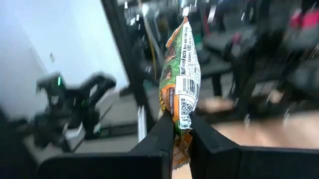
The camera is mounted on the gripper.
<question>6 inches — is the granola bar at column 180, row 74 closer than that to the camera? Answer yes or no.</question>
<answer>yes</answer>
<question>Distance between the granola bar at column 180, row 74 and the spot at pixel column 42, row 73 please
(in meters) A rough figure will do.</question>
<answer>Somewhere around 3.10 meters.</answer>
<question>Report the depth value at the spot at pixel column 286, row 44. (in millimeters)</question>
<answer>315 millimeters.</answer>
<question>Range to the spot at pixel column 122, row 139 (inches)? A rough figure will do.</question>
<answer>It's roughly 24 inches from the lens.</answer>
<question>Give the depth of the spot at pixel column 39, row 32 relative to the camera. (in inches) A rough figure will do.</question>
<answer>95 inches or so.</answer>
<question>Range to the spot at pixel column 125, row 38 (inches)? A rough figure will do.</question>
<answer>It's 18 inches away.</answer>
